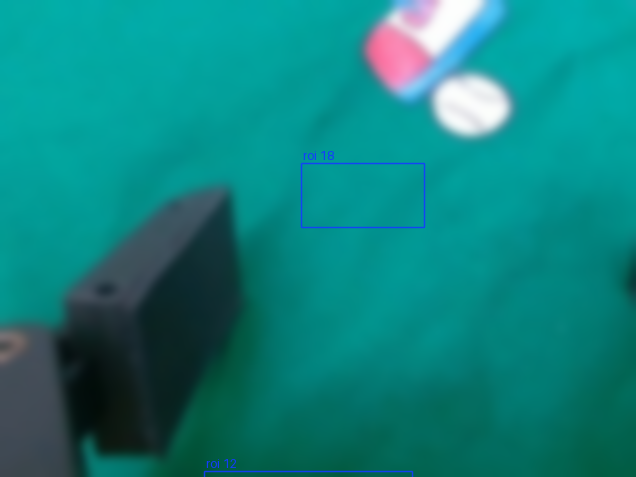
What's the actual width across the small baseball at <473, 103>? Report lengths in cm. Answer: about 1.8cm
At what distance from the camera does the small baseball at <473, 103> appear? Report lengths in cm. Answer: about 12.6cm
